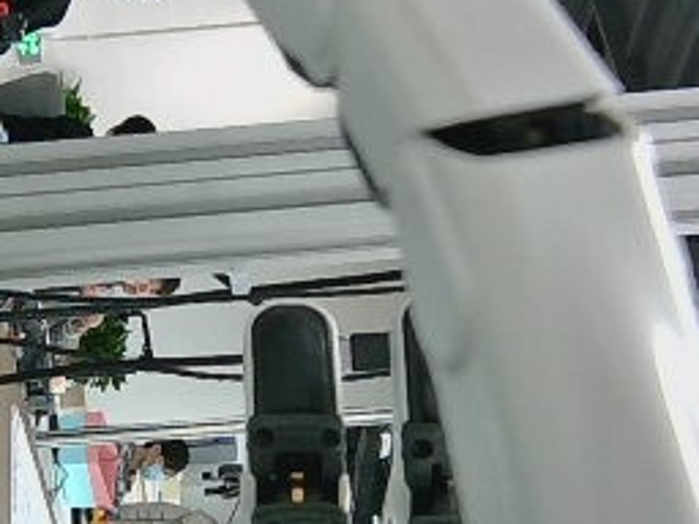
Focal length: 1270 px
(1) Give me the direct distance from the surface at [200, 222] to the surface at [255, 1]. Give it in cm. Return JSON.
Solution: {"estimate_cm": 39.2}
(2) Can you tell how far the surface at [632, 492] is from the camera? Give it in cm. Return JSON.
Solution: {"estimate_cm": 9.2}
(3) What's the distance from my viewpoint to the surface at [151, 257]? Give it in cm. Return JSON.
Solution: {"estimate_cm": 52.6}
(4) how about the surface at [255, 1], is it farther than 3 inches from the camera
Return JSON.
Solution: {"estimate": true}
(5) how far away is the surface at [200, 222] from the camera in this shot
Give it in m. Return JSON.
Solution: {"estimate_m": 0.530}
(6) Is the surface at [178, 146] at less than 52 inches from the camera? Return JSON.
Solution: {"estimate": true}
